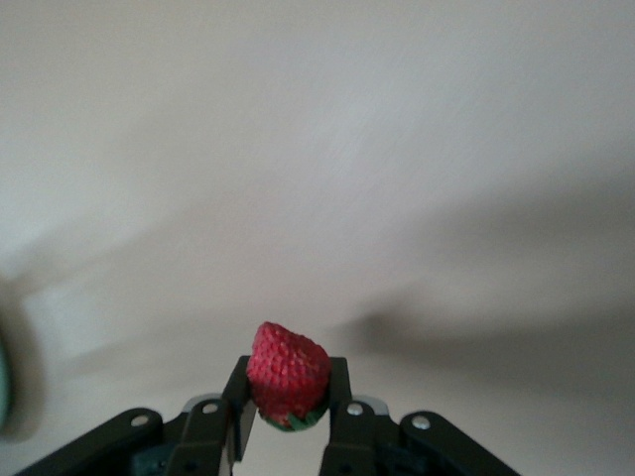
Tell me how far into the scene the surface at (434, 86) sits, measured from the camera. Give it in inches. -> Approximately 6.7in
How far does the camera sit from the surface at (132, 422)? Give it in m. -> Approximately 0.107m
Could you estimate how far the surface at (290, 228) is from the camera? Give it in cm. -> Approximately 21.1cm
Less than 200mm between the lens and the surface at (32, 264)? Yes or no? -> No
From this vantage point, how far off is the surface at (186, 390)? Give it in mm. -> Approximately 266mm
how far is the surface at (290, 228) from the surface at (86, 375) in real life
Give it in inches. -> Approximately 9.2in
